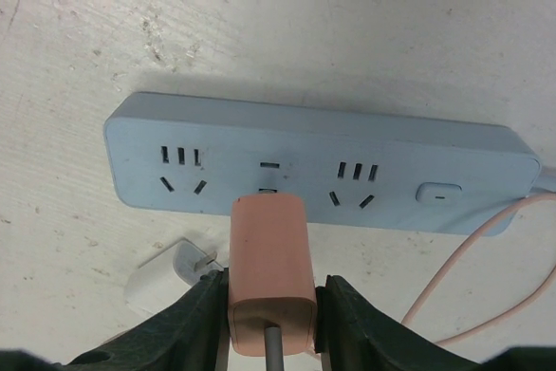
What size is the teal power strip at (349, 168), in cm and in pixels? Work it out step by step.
True size ≈ 17.3 cm
Opposite edges: (106, 147), (531, 185)
Size in pixels = √((531 − 106)² + (185 − 147)²) = 427 px
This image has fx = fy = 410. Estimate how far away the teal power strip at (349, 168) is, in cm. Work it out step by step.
Depth = focal length × true size / size in pixels = 410 × 17.3 / 427 = 16.6 cm
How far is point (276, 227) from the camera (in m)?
0.137
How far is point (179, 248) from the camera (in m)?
0.220
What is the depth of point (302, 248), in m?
0.133
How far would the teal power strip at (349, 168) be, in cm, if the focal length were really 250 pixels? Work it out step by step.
Depth = focal length × true size / size in pixels = 250 × 17.3 / 427 = 10.1 cm
